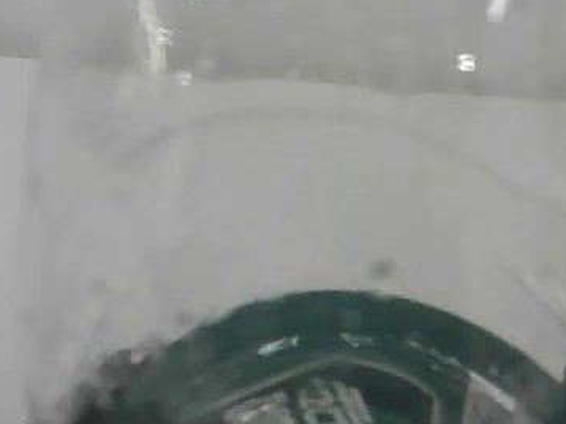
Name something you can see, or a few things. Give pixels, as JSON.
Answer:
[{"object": "bottle", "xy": [377, 333]}]

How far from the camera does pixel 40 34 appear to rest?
0.398 meters

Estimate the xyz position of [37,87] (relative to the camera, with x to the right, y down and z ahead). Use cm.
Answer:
(-10.8, -5.5, 36.0)

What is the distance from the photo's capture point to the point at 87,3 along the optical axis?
0.382m

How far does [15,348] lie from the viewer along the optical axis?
0.703ft

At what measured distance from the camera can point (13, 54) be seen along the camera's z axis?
40.7 centimetres

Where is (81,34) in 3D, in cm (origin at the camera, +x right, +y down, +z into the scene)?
(-9.6, -8.5, 38.5)

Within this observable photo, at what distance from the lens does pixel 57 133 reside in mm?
335

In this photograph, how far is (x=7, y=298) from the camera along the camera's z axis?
23.2 cm

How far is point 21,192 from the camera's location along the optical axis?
11.05 inches

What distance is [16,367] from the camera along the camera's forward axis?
20.9 cm
